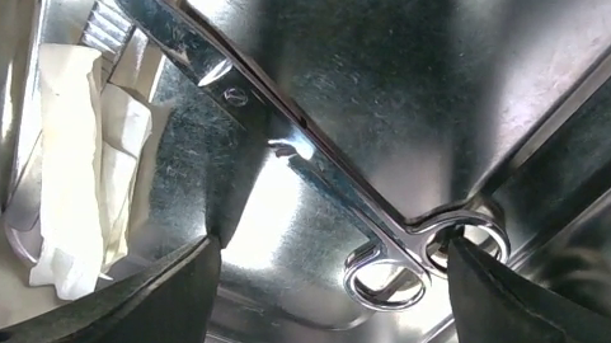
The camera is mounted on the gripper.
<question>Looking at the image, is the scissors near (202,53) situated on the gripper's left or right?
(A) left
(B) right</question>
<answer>(A)</answer>
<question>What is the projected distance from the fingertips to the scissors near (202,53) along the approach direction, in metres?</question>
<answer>0.014 m</answer>
